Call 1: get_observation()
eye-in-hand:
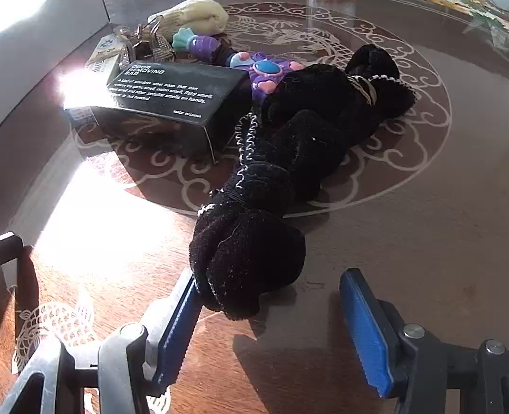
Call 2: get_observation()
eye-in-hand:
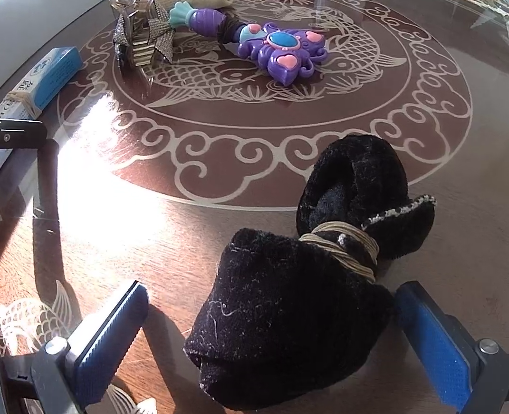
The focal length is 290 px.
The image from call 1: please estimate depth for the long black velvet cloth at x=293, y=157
133 millimetres
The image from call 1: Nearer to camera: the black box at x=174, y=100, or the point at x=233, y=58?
the black box at x=174, y=100
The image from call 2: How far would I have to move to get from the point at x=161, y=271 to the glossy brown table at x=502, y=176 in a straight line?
202 millimetres
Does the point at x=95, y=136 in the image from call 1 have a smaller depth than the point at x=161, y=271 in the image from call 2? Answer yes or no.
no
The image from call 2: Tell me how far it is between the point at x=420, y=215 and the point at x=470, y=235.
62 millimetres
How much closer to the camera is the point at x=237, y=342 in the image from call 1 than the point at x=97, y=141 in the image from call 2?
39 millimetres
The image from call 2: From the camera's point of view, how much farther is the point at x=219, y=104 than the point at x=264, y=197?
33 millimetres
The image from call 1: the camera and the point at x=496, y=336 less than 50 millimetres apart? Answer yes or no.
no
